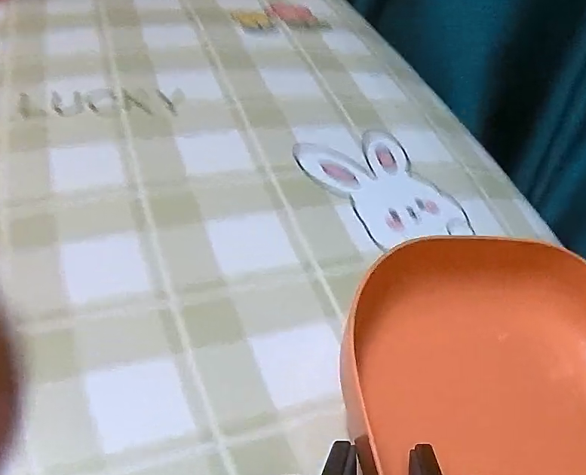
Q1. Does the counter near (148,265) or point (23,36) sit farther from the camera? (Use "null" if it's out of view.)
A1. point (23,36)

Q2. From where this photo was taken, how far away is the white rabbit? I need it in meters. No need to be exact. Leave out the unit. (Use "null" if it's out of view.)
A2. 0.30

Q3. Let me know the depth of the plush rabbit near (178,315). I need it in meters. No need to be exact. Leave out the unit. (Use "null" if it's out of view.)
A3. null

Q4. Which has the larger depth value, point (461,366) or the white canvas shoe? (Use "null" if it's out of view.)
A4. null

